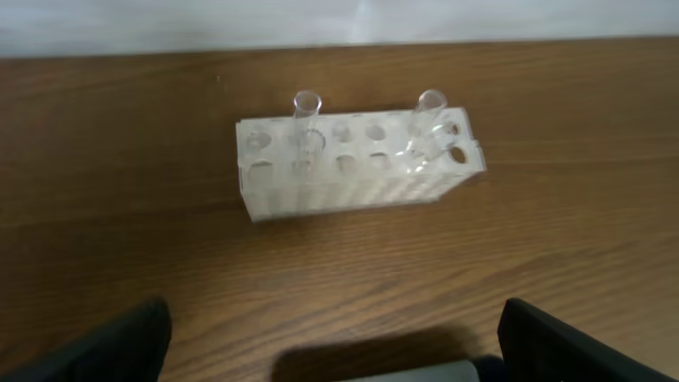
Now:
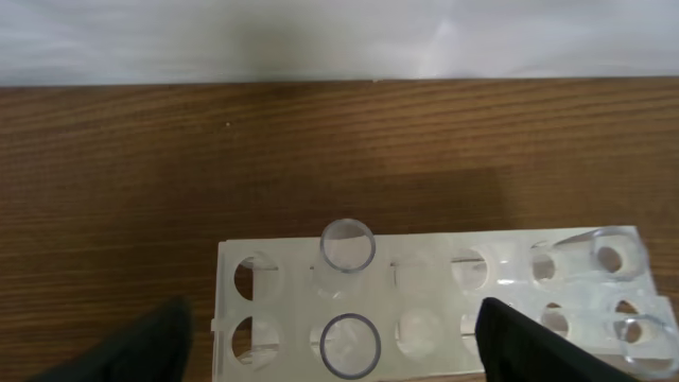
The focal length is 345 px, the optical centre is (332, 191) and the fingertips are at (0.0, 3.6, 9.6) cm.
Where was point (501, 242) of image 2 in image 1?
[392, 118]
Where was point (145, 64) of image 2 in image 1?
[149, 37]
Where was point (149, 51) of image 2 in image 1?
[154, 25]
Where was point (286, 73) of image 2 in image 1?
[256, 43]
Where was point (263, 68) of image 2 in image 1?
[239, 39]
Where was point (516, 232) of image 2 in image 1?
[401, 112]
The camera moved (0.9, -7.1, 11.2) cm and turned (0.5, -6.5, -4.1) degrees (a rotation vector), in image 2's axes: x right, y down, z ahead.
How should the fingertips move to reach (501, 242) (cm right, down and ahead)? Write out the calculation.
In image 1: (392, 118)
Lens distortion: small
Without the rotation = (392, 118) rotated by (-0.5, 6.5, 4.1) degrees = (438, 125)
Parallax in y = 125 − 242 = -117 px
Pixels from centre = 125 − 191 = -66 px
Depth = (focal length × move down − pixels from centre × move ahead) / parallax = (345 × (-7.1) − (-66) × 11.2) / (-117) = (-2449.5 − (-739.2)) / (-117) = -1710.3 / (-117) = 14.6 cm
Right of the camera = (x − centre x) × depth / focal length = (501 − 332) × 14.6 / 345 = 7.2 cm
Down from the camera = (y − centre y) × depth / focal length = (242 − 191) × 14.6 / 345 = 2.2 cm
Offset = (right, down, depth) − fingertips = (7.2, 2.2, 14.6) − (0.0, 3.6, 9.6) = (7.2, -1.4, 5.0) cm
Would closing now pinch that exact spot? no
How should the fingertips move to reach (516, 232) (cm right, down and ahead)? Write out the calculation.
In image 1: (401, 112)
Lens distortion: small
Without the rotation = (401, 112) rotated by (-0.5, 6.5, 4.1) degrees = (448, 119)
Parallax in y = 119 − 232 = -113 px
Pixels from centre = 119 − 191 = -72 px
Depth = (focal length × move down − pixels from centre × move ahead) / parallax = (345 × (-7.1) − (-72) × 11.2) / (-113) = (-2449.5 − (-806.4)) / (-113) = -1643.1 / (-113) = 14.5 cm
Right of the camera = (x − centre x) × depth / focal length = (516 − 332) × 14.5 / 345 = 7.7 cm
Down from the camera = (y − centre y) × depth / focal length = (232 − 191) × 14.5 / 345 = 1.7 cm
Offset = (right, down, depth) − fingertips = (7.7, 1.7, 14.5) − (0.0, 3.6, 9.6) = (7.7, -1.9, 4.9) cm
Would closing now pinch that exact spot? no
